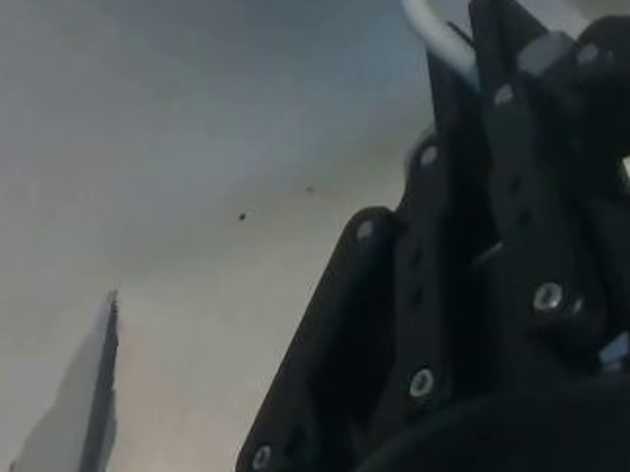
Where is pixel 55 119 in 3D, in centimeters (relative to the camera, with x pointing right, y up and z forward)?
(-11.1, 5.0, 51.0)

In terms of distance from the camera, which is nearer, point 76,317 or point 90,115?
point 90,115

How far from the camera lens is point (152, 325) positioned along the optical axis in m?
0.553

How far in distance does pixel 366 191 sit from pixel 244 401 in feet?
0.396

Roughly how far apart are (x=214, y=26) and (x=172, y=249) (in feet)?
0.343

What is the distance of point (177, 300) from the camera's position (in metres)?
0.551

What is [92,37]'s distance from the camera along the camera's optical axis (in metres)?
0.500

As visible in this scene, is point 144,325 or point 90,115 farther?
point 144,325

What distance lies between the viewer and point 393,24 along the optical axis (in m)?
0.519

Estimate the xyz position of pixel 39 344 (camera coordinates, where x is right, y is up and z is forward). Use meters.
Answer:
(-0.126, -0.050, 0.548)

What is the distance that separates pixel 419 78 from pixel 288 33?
0.207 ft

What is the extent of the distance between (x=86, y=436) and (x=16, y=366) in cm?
5.0

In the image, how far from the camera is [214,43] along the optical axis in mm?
510

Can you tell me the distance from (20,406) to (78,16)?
186 millimetres

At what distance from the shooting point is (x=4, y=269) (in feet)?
1.743

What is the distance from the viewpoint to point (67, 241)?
1.744ft

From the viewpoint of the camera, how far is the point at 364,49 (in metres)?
0.521

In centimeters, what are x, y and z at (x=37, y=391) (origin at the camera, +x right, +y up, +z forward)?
(-12.9, -7.3, 55.6)

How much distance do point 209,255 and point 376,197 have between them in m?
0.082

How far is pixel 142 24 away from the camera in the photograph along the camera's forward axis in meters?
0.501
